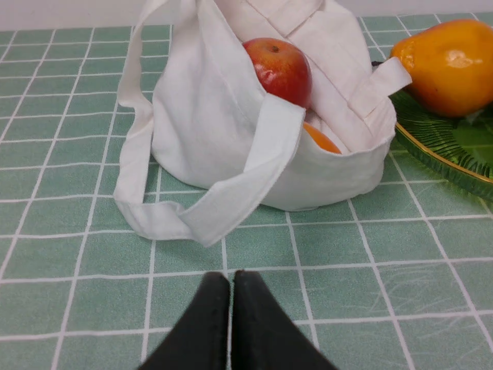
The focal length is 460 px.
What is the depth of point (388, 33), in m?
0.55
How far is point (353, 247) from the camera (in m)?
0.31
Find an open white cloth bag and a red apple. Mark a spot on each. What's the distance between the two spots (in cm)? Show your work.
Open white cloth bag: at (209, 123), depth ~ 29.7 cm
Red apple: at (280, 70), depth ~ 34.3 cm
Gap across the image ~ 6.9 cm
Depth gap = 34.3 - 29.7 = 4.6 cm
Straight-line distance = sqrt(gap across the image**2 + depth gap**2) = sqrt(6.9**2 + 4.6**2) = 8.3 cm
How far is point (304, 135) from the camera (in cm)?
25.3
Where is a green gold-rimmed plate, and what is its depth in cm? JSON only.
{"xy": [466, 154], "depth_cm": 37.5}
